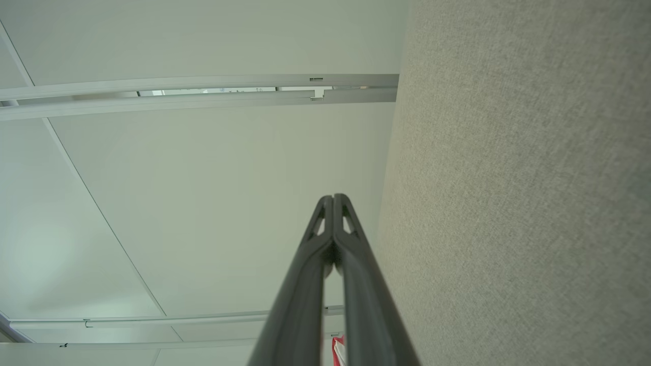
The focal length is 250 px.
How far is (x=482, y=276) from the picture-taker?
192mm

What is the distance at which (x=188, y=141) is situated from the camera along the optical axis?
0.726m

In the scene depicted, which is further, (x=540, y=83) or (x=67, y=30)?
(x=67, y=30)

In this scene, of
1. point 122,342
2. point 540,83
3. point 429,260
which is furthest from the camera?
point 122,342

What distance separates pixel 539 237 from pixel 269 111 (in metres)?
0.670

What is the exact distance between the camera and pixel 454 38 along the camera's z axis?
215 mm

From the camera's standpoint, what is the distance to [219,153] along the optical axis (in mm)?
754

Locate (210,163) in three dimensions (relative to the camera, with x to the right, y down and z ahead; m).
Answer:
(-0.350, -0.058, 0.767)

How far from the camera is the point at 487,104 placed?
178mm

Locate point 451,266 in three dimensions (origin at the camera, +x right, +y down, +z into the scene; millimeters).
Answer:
(118, 78, 234)

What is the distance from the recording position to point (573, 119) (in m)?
0.121

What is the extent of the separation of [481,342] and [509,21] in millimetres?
236

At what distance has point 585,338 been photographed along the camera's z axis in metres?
0.121

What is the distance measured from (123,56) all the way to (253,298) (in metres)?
0.982

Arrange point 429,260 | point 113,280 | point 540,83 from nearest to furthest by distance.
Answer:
point 540,83, point 429,260, point 113,280

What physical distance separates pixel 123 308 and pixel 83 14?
1104 mm

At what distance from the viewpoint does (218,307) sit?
3.701ft

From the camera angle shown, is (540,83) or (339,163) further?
(339,163)

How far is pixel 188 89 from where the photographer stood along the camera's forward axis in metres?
0.654

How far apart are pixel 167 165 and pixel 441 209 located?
78.7 centimetres

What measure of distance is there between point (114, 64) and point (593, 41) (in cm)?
87.6

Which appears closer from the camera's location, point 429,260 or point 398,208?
point 429,260

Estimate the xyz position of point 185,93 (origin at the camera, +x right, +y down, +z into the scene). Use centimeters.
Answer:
(-36.8, -23.8, 65.7)
